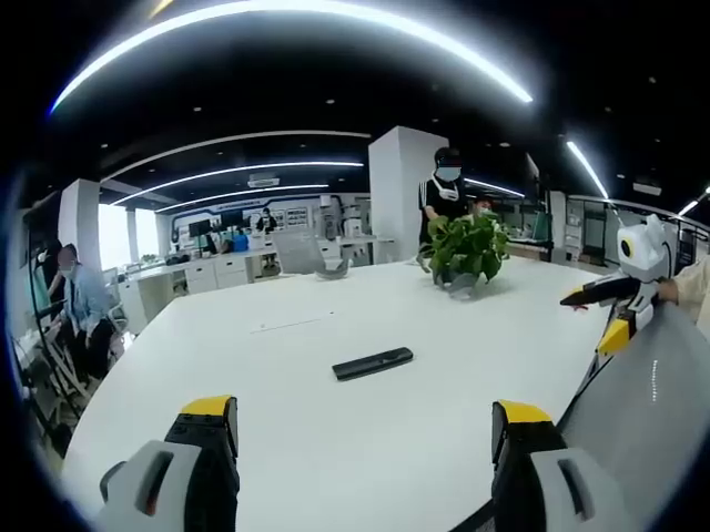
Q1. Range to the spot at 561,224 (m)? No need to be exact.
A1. 4.2

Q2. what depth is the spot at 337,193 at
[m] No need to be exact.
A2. 5.4

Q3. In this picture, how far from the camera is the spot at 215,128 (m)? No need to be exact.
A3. 2.2

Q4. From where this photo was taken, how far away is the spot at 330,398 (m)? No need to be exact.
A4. 0.3

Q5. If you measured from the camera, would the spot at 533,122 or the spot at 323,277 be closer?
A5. spot at 323,277

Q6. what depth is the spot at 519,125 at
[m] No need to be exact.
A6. 2.1

